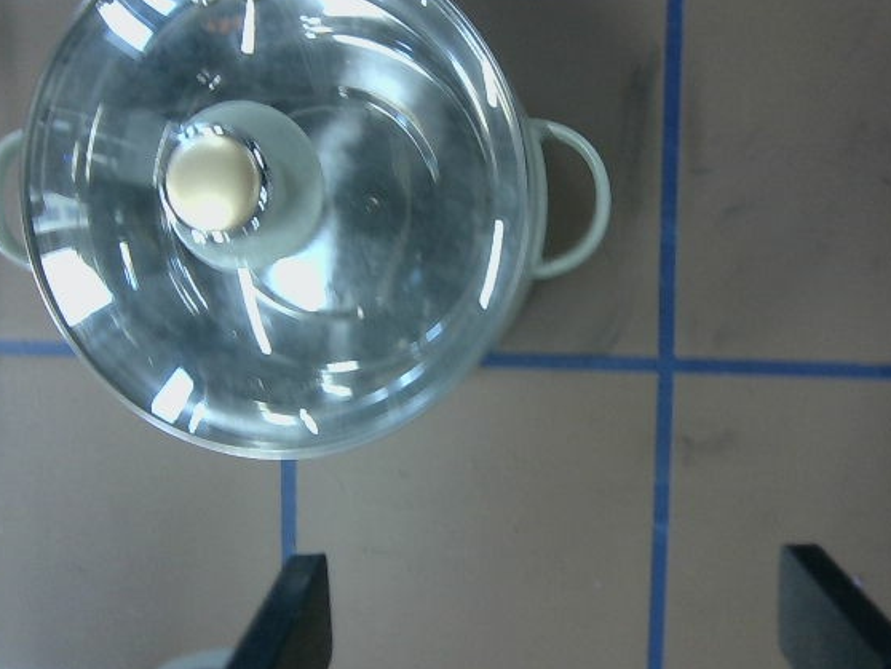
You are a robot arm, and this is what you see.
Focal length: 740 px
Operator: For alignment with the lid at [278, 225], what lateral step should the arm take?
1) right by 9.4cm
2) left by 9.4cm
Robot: 2) left by 9.4cm
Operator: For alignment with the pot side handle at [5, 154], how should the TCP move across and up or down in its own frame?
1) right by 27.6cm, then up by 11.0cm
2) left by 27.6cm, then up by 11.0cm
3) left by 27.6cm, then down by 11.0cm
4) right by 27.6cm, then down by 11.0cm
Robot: 2) left by 27.6cm, then up by 11.0cm
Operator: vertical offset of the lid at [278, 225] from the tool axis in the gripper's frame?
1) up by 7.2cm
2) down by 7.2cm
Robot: 1) up by 7.2cm
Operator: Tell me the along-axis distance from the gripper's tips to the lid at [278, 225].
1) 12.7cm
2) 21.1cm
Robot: 1) 12.7cm
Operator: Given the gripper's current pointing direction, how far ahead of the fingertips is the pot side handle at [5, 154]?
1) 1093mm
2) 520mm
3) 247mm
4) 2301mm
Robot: 3) 247mm
